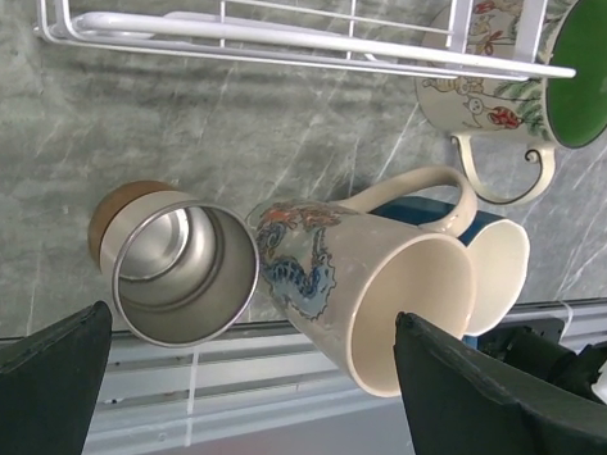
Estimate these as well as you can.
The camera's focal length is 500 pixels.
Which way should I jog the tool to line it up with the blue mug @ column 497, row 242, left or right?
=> right
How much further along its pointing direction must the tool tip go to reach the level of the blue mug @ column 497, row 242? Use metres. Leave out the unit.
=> 0.147
